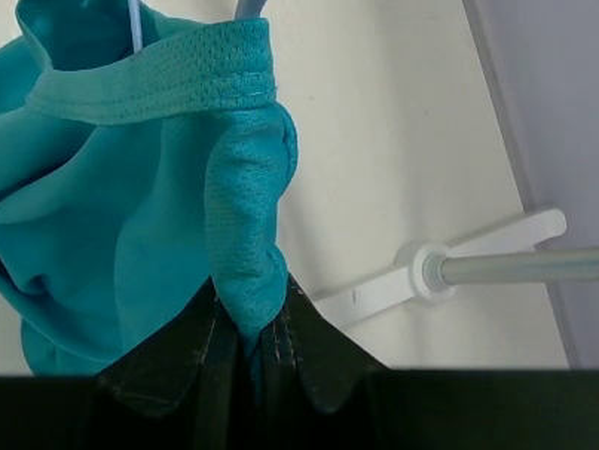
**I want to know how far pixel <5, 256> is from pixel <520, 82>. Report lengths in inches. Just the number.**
21.3

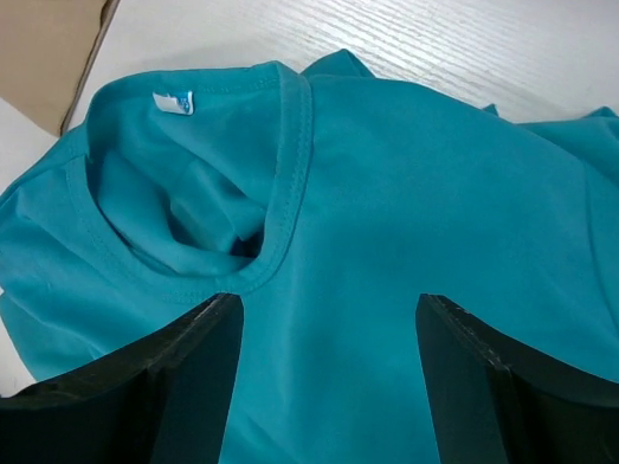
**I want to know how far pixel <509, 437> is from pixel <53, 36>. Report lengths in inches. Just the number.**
14.2

